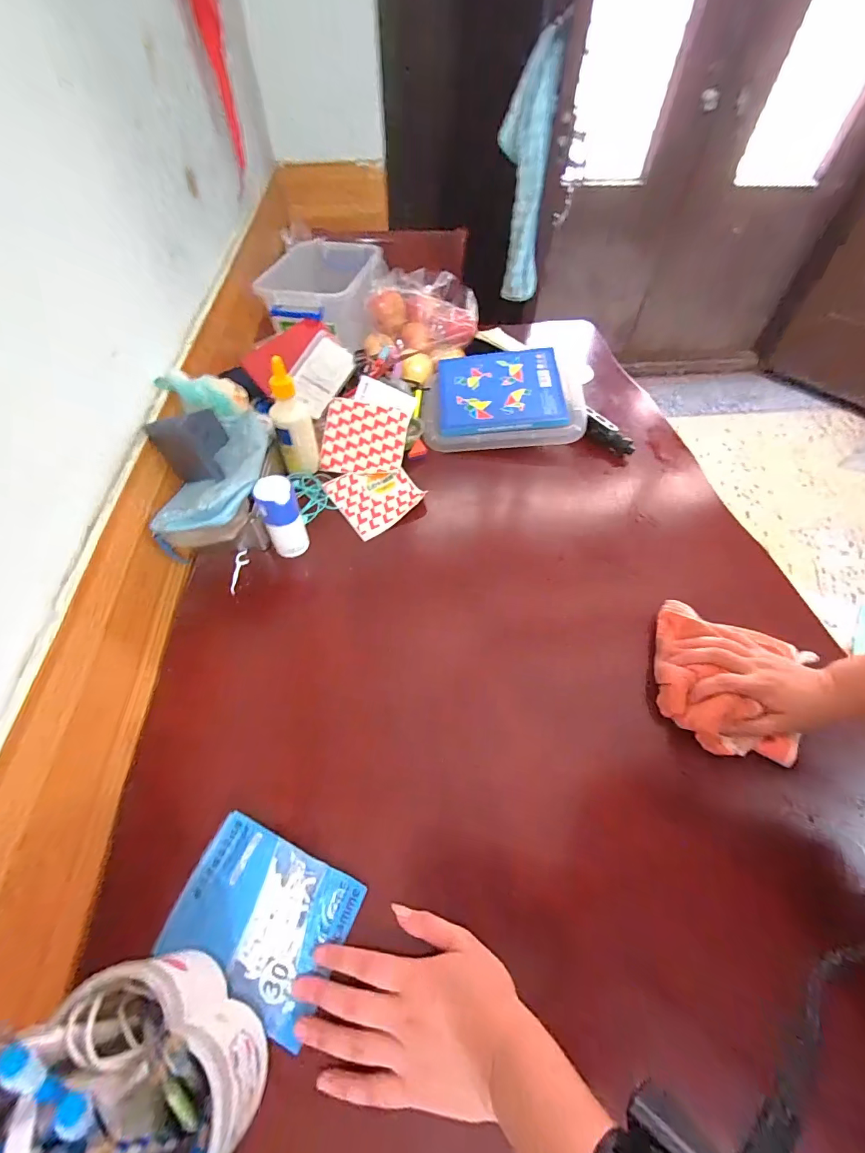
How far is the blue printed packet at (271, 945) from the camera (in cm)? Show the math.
Opposite edges: (360, 881), (268, 1038)
Physical span: about 15.5 cm
Span in the image = sqrt((360 - 268)^2 + (1038 - 881)^2) = 182 px
Focal length: about 410 px
Distance from the camera = focal length * physical span / span in the image = 410 * 15.5 / 182 = 34.9 cm
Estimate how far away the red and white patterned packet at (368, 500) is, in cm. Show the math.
Opposite edges: (343, 517), (403, 468)
Physical span: about 12.6 cm
Span in the image = sqrt((403 - 343)^2 + (517 - 468)^2) = 77 px
Distance from the camera = focal length * physical span / span in the image = 410 * 12.6 / 77 = 67.1 cm
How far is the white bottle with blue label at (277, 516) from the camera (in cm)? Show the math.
Opposite edges: (267, 475), (295, 558)
Physical span: about 11.8 cm
Span in the image = sqrt((295 - 267)^2 + (558 - 475)^2) = 88 px
Distance from the camera = focal length * physical span / span in the image = 410 * 11.8 / 88 = 55.0 cm
